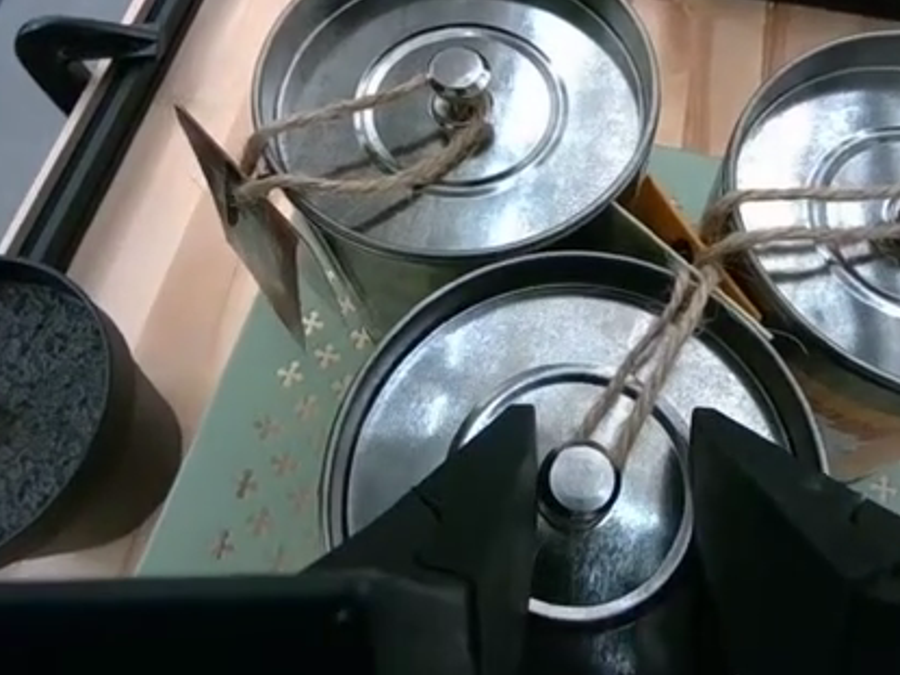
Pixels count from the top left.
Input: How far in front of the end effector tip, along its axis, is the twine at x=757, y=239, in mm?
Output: 21 millimeters
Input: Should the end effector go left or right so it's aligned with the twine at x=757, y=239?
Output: right
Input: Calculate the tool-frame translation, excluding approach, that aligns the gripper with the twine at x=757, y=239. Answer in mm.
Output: 25 millimeters to the right and 26 millimeters up
